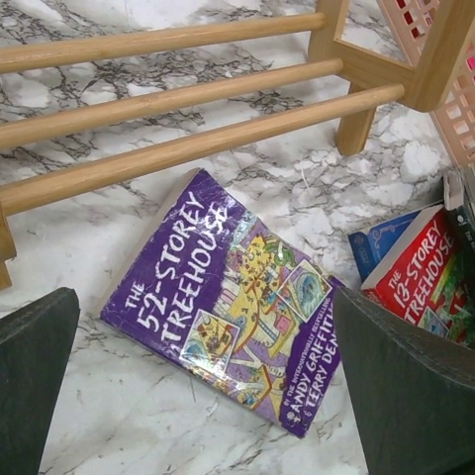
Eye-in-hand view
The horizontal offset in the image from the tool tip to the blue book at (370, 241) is 14.9 centimeters to the right.
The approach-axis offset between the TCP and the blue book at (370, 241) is 18.3 centimeters.
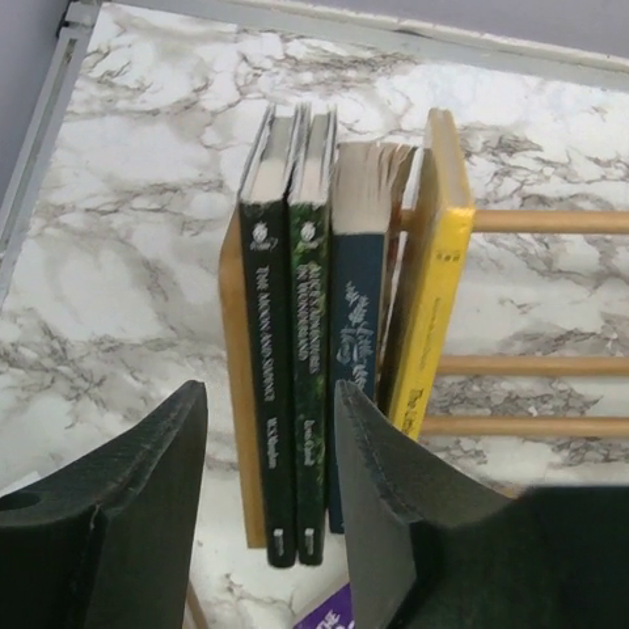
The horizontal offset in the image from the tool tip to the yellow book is 6.0 centimeters to the right.
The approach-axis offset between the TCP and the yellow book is 7.6 centimeters.
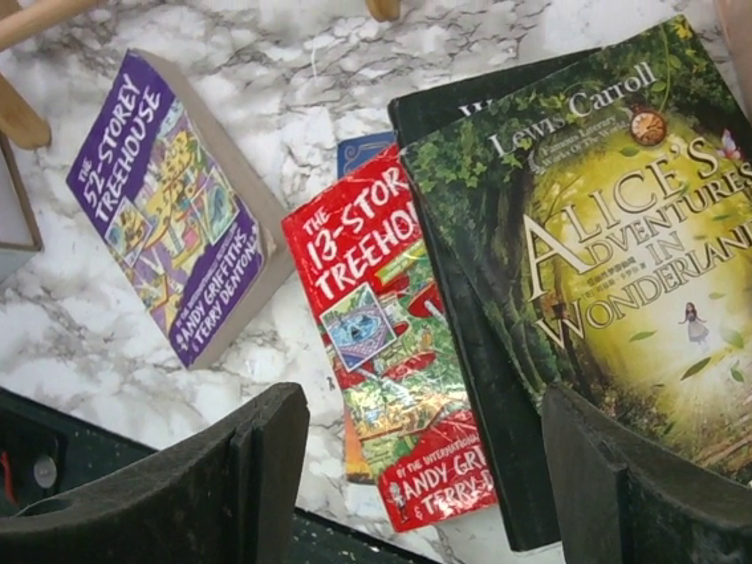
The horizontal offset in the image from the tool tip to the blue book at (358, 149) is 4.4 centimeters to the left.
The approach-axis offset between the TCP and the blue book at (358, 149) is 21.9 centimeters.
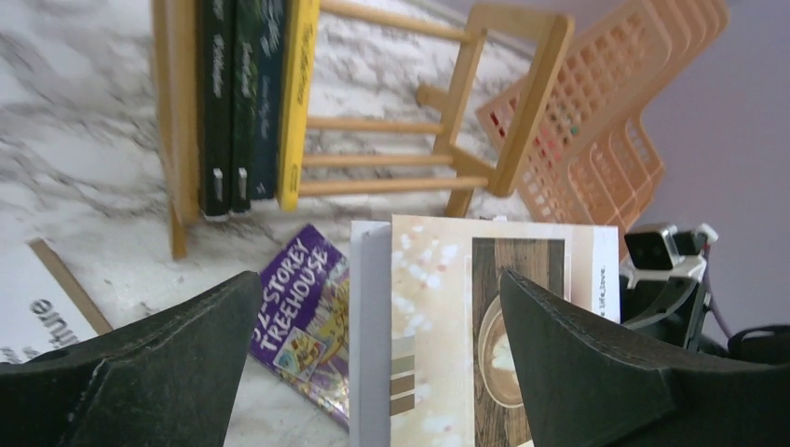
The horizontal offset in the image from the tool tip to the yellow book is 6.7 centimeters to the left.
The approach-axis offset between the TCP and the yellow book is 15.3 centimeters.
